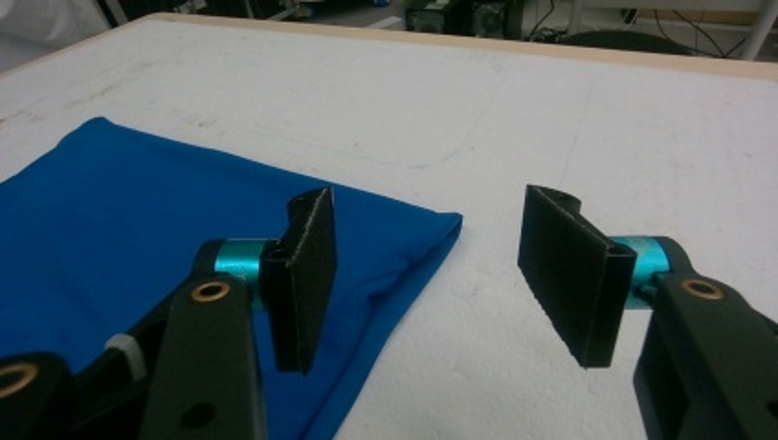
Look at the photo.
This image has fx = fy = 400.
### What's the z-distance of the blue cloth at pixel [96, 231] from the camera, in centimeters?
~26.1 cm

